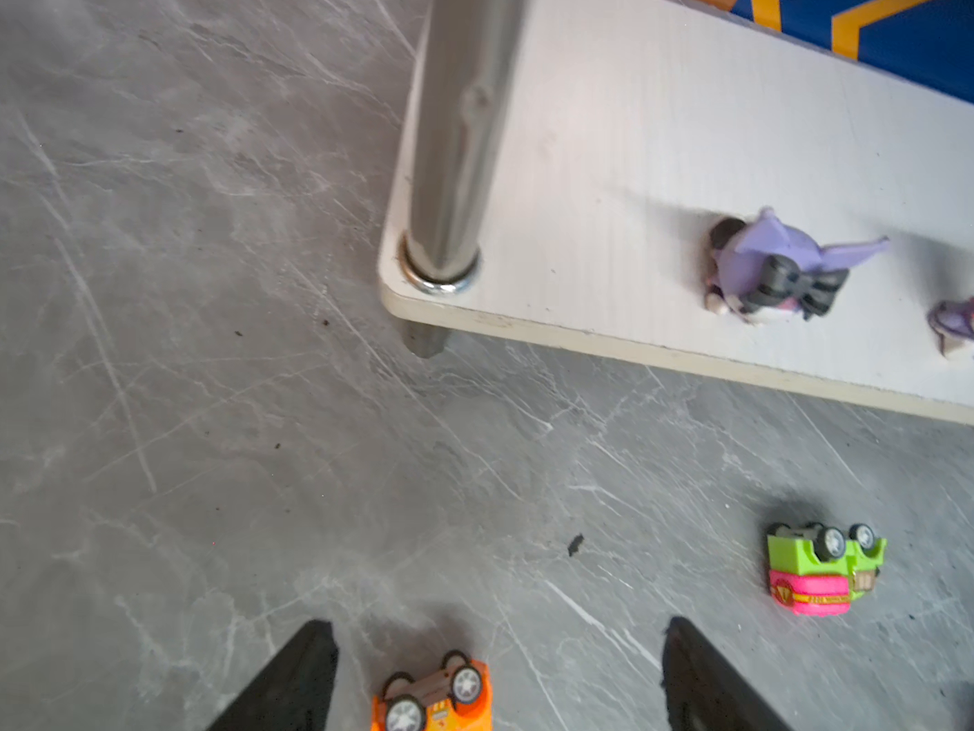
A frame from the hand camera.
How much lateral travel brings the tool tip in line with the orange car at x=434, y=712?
From here, 2.1 centimeters to the left.

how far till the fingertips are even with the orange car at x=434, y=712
About 3.3 centimeters.

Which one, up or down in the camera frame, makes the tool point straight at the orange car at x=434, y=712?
It's down.

